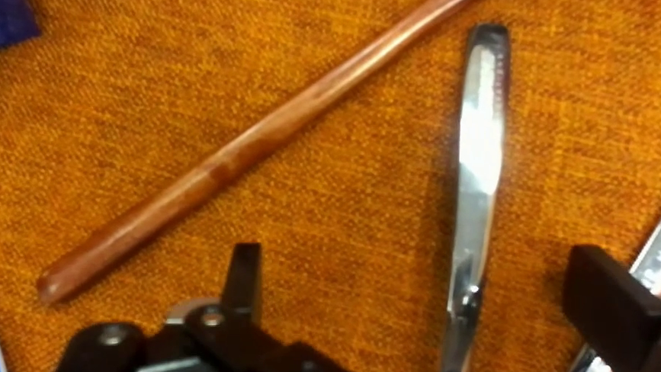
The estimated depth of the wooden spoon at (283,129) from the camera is 16.3 centimetres.
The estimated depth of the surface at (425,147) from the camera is 16.8 centimetres.
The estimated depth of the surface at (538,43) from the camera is 17.1 centimetres.
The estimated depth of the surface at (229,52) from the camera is 17.5 centimetres.
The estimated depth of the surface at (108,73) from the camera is 17.6 centimetres.
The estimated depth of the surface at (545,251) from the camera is 16.4 centimetres.
